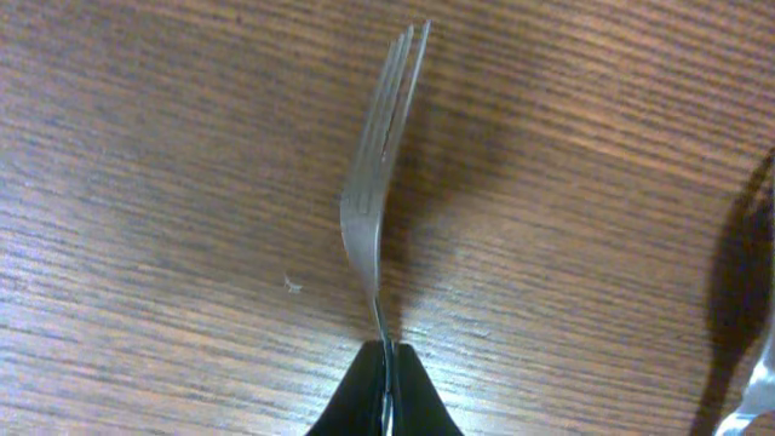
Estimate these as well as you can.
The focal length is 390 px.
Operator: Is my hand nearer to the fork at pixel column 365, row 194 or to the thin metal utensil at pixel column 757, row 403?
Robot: the fork
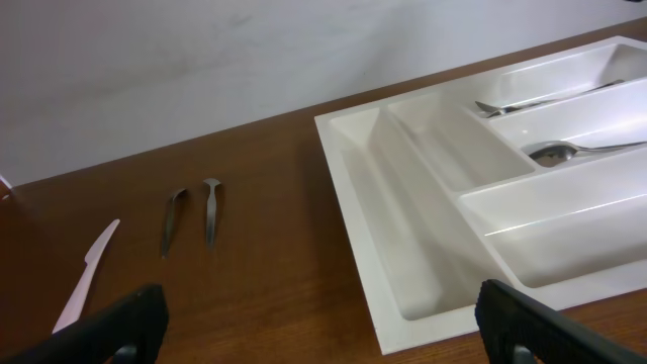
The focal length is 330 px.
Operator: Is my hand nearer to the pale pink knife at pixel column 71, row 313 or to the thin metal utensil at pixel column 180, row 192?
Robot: the pale pink knife
